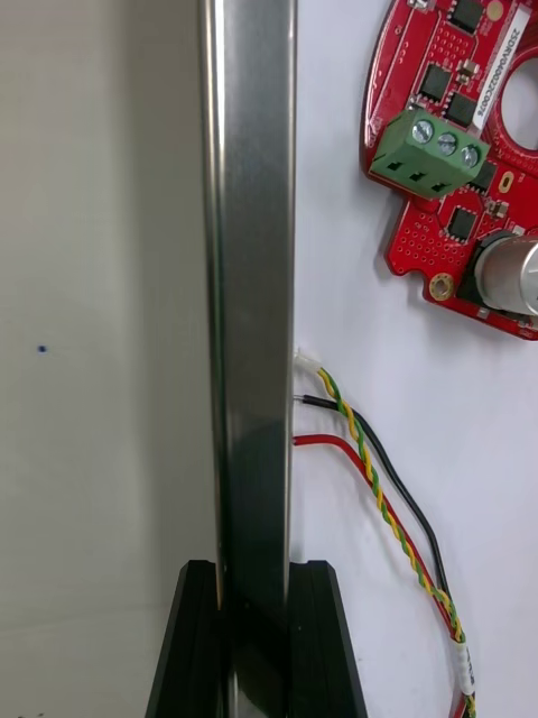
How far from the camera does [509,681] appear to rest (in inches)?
7.77

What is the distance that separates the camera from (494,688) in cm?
19.7

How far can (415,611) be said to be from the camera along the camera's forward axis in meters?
0.176

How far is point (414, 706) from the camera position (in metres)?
0.191

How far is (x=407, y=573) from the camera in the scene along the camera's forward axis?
0.555 ft

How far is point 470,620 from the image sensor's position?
0.183 m

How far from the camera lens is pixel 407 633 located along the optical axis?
0.585 ft

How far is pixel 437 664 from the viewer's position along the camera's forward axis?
7.37 inches

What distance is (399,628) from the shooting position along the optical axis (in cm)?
17.7
